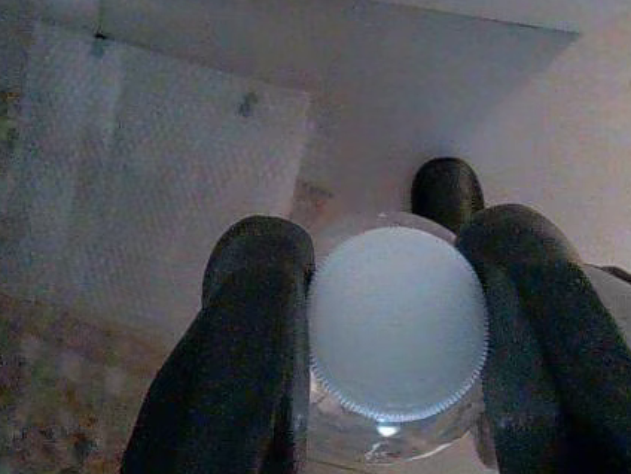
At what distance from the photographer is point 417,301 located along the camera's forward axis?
0.292ft

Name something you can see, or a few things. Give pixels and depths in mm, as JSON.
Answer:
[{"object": "white ribbed cap", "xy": [396, 321], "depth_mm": 88}]

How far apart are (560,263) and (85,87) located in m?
0.64

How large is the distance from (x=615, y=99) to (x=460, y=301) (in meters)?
0.56

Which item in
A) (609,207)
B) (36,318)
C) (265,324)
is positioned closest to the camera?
(265,324)

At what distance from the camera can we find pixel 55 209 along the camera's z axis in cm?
66.9

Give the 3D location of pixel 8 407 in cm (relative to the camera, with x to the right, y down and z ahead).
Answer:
(-35.9, 19.9, 73.9)

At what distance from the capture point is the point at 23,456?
75.0 centimetres

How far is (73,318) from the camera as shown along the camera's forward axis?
0.69 m

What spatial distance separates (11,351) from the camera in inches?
28.36

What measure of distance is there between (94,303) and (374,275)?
25.49 inches

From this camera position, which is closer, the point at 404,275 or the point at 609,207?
the point at 404,275

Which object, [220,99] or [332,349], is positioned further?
[220,99]

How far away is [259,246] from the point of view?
3.48 inches

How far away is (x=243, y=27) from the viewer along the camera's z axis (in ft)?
1.95

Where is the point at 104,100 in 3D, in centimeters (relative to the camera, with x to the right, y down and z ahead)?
(-21.6, -14.0, 63.4)

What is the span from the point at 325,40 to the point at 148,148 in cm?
21.2

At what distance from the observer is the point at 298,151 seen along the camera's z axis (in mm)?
610
